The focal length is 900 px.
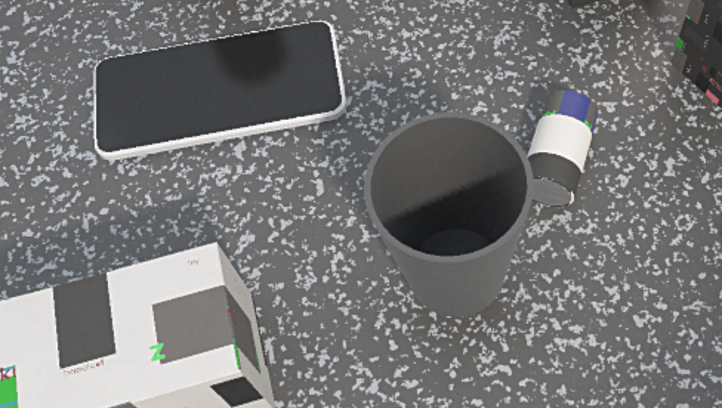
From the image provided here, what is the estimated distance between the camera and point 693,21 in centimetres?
50.7

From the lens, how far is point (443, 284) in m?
0.435

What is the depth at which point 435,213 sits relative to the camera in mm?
501

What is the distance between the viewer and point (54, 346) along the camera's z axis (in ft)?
1.433

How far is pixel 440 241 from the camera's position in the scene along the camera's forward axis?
516 mm

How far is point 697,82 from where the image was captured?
21.24 inches

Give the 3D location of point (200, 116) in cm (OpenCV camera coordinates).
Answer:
(-9.8, -5.5, 57.0)

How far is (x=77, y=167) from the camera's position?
574mm

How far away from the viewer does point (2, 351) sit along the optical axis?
0.439 m

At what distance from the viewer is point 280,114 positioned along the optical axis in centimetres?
56.3
